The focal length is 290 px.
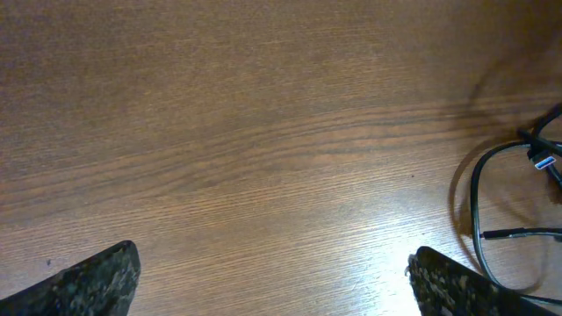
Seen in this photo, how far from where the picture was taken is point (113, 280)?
0.080m

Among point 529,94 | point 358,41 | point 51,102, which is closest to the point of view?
point 51,102

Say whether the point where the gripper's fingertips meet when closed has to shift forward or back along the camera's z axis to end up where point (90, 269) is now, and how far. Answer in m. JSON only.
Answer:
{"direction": "back", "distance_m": 0.024}

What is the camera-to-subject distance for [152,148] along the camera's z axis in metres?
0.220

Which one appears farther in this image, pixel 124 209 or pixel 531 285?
pixel 531 285

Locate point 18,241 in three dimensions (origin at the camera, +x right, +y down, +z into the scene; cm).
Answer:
(-19.0, 6.0, 20.5)

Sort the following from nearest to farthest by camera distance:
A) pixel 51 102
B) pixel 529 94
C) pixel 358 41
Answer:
pixel 51 102 < pixel 358 41 < pixel 529 94

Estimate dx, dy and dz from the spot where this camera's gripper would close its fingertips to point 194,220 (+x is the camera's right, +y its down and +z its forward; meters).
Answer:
(-0.068, 0.016, 0.130)

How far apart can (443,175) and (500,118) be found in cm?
8.4

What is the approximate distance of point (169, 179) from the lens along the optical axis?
0.222 metres

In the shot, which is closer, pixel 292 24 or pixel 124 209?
pixel 124 209

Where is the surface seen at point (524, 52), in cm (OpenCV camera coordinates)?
(23.9, -10.4, 27.7)

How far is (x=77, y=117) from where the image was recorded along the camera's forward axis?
8.31 inches

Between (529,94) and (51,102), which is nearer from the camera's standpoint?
(51,102)

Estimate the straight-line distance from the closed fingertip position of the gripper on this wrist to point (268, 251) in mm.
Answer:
147

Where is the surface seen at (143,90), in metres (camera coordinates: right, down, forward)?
(-0.106, -0.052, 0.219)

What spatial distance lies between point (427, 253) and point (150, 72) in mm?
219

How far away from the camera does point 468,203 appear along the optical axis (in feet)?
0.876

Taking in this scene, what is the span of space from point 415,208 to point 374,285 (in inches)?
3.09

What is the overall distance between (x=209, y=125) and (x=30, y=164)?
13.1 cm

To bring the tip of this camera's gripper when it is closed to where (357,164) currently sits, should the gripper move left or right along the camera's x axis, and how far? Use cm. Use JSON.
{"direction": "right", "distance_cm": 6.7}

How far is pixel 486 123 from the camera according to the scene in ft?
0.885

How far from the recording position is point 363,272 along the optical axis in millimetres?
250

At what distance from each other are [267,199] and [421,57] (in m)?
0.190

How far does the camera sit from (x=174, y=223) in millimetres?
223

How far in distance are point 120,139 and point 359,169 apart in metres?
0.195

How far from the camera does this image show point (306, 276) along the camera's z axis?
9.49 inches
